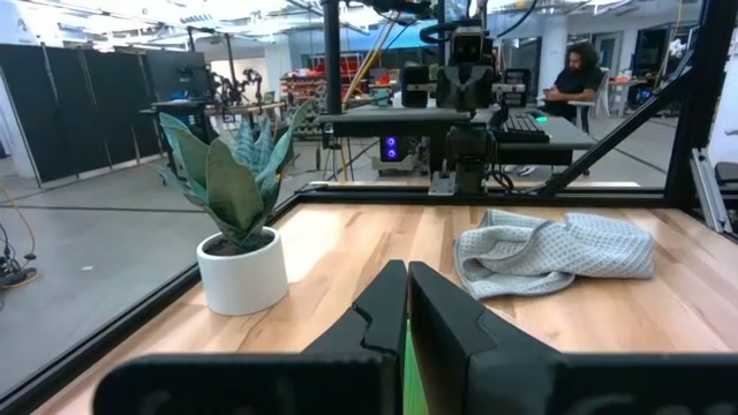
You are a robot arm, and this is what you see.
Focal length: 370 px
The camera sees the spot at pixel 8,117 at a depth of 396 cm.
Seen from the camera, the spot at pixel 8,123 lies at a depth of 398 cm.
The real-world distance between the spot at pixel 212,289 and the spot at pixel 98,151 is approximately 537 cm.
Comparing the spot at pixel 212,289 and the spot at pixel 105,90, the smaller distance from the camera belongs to the spot at pixel 212,289.
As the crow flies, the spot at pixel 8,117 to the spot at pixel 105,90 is 100 cm.
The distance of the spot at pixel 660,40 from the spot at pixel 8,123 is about 738 cm.
